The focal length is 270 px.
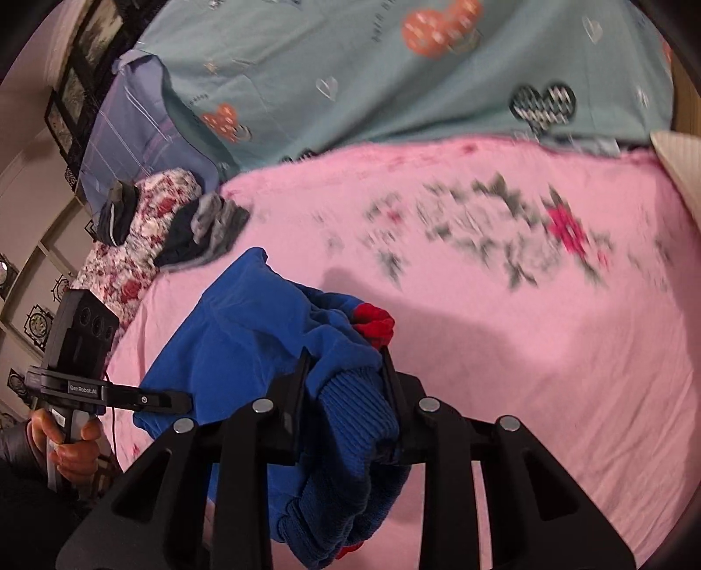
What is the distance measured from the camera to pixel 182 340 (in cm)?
20.4

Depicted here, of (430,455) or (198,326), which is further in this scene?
(198,326)

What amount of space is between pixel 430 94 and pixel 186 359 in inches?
21.76

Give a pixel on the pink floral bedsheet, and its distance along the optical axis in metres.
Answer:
[504, 333], 0.223 metres

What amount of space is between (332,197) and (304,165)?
6.53 inches

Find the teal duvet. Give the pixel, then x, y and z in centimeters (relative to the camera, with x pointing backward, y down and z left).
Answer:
[394, 79], at (-37.6, -37.3, -8.6)

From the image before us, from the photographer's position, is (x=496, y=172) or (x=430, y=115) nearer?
(x=496, y=172)

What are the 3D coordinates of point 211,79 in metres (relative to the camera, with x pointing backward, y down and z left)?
(-0.462, -0.519, 0.338)

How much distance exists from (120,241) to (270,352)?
857 millimetres

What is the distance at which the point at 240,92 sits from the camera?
490 mm

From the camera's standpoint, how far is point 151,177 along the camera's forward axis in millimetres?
687

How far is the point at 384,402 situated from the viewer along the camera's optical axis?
0.285 ft

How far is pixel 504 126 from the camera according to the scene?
36.4 centimetres

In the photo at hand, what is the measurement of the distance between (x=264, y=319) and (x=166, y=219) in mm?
722

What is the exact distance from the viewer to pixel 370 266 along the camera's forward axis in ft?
1.120

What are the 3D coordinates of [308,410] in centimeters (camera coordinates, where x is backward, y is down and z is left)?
(-9.4, 4.6, 1.5)

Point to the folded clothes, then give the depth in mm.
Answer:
(206, 228), 504 mm

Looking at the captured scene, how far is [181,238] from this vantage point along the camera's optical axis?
510 mm

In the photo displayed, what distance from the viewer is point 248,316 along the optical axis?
0.170 m

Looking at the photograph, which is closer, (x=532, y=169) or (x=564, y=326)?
(x=564, y=326)
